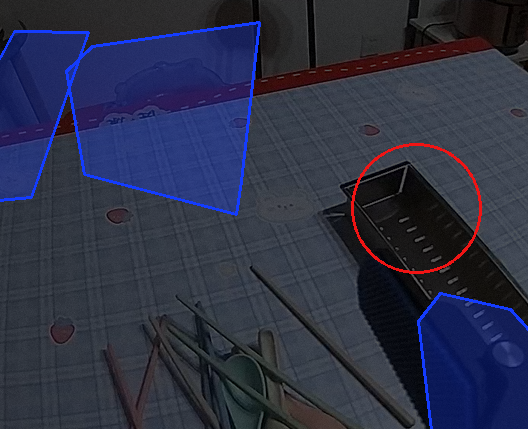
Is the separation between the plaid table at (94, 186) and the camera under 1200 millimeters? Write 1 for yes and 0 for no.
1
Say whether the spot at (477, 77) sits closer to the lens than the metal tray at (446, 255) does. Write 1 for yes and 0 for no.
0
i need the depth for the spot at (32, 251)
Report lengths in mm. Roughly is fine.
about 480 millimeters
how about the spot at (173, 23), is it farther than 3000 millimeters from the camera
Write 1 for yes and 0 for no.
0
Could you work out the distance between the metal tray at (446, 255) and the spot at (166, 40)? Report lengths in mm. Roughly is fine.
about 1154 millimeters
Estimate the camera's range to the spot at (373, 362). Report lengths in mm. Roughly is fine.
about 408 millimeters
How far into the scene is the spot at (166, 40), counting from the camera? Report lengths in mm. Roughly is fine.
about 1353 millimeters
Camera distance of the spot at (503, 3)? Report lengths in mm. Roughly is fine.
about 1277 millimeters
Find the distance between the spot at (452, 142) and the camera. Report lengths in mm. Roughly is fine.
about 623 millimeters
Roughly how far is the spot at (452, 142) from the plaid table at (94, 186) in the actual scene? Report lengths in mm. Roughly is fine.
about 484 millimeters
